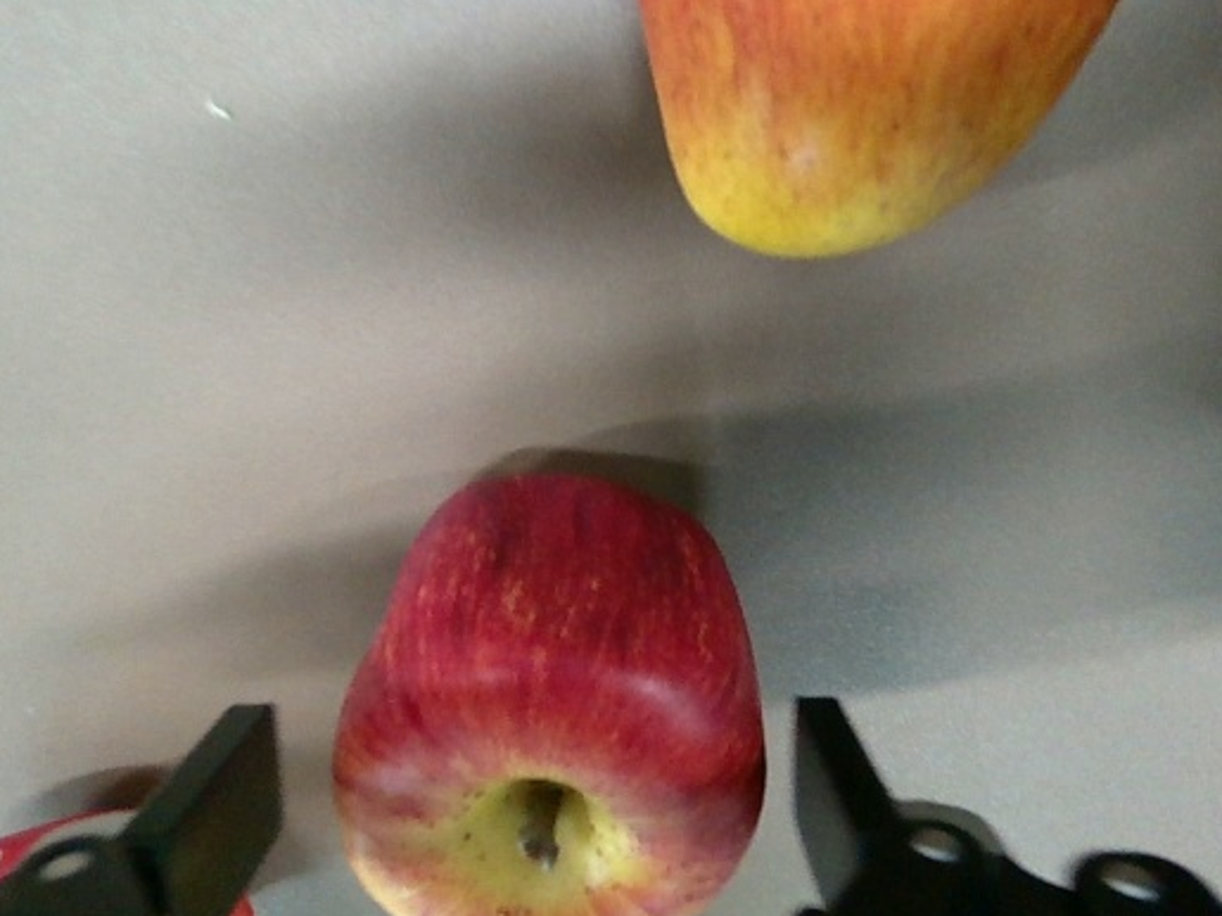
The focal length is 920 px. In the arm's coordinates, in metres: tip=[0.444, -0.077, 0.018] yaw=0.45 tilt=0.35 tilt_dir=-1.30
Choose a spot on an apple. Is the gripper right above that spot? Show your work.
Apple: at (551, 741)
Where the gripper would land: (540, 725)
Error right in the image ≈ 0.007 m
Error up in the image ≈ 0.028 m
Image right, in the arm's axes = (cos(yaw), sin(yaw)) = (cos(0.45), sin(0.45)) = (0.900, 0.435)
Image up, in the arm's axes = (-sin(yaw), cos(yaw)) = (-0.435, 0.900)
Move = error right · image right + error up · image up = 0.007 · (0.900, 0.435) + 0.028 · (-0.435, 0.900) = (-0.006, 0.028) m
New position = tip + move = (0.444, -0.077) + (-0.006, 0.028) = (0.438, -0.049) m
Distance to move = √((-0.006)² + 0.028²) = 0.029 m
Lined up (within 0.02 m)? 0.029 ≥ 0.02, so no
